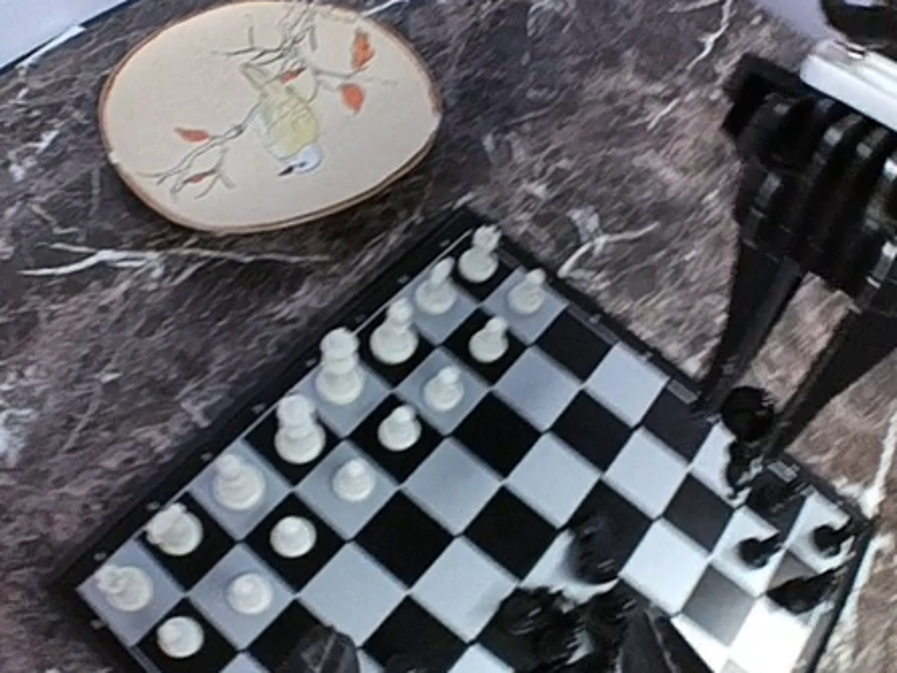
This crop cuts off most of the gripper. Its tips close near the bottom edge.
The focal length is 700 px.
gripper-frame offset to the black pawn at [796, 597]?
right 14.3cm, then down 15.2cm, then forward 13.0cm

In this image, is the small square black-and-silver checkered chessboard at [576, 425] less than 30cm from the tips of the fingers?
yes

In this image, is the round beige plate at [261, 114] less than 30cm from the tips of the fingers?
no

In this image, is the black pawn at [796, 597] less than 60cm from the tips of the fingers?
yes

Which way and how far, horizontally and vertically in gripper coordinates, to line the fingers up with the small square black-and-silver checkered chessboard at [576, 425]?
right 4.3cm, then down 9.7cm

